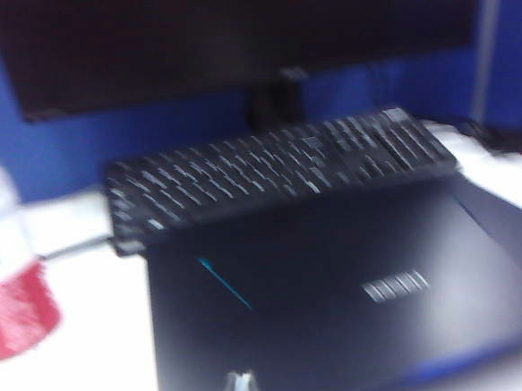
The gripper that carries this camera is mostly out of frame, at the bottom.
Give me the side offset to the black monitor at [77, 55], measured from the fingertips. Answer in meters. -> 0.199 metres to the left
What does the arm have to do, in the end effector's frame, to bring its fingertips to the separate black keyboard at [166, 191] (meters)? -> 0.127 metres to the left, then 0.126 metres down, then 0.362 metres forward
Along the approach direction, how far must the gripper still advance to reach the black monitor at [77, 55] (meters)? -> 0.371 metres
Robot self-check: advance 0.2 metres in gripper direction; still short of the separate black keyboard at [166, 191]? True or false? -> true
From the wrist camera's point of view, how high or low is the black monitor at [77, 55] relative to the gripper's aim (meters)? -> 0.021 metres up
